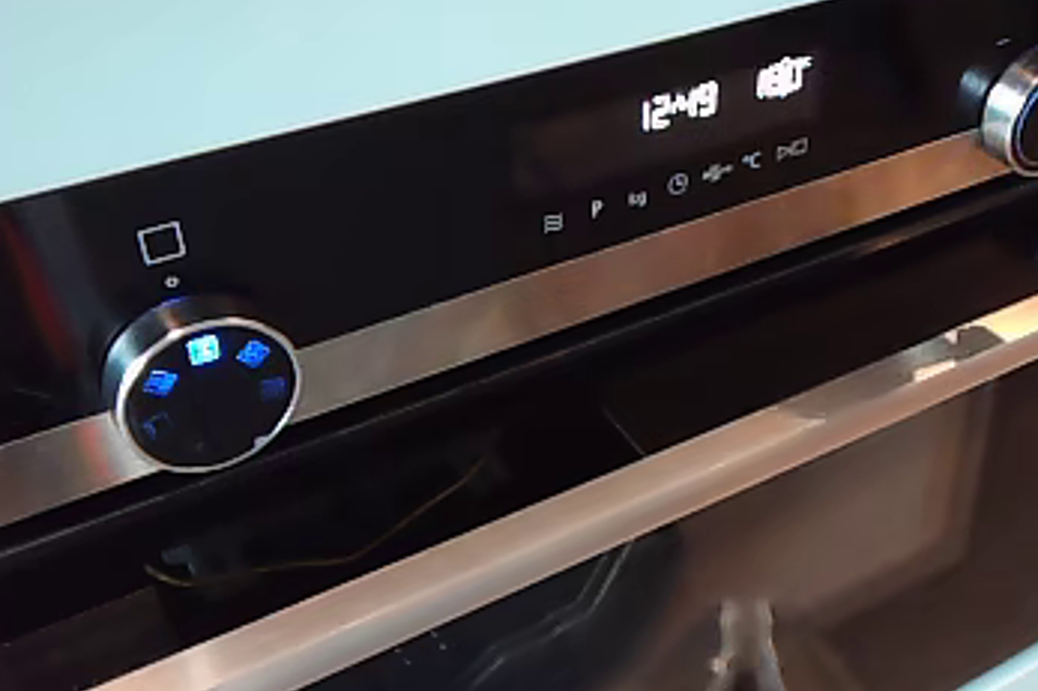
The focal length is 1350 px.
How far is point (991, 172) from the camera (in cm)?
56.3
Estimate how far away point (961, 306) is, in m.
0.600
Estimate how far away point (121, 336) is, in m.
0.380
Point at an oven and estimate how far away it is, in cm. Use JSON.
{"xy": [198, 513], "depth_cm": 42.9}
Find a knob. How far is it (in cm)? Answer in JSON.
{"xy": [198, 378], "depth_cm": 38.7}
